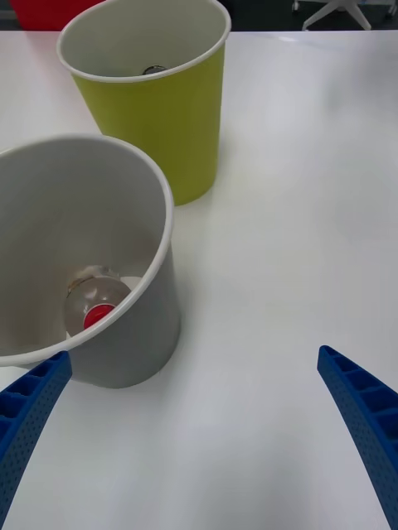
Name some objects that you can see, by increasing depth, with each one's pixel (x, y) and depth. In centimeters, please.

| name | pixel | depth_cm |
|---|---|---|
| gray bucket | [68, 204] | 34.6 |
| plastic bottle | [95, 291] | 40.0 |
| yellow-green bucket | [149, 73] | 48.5 |

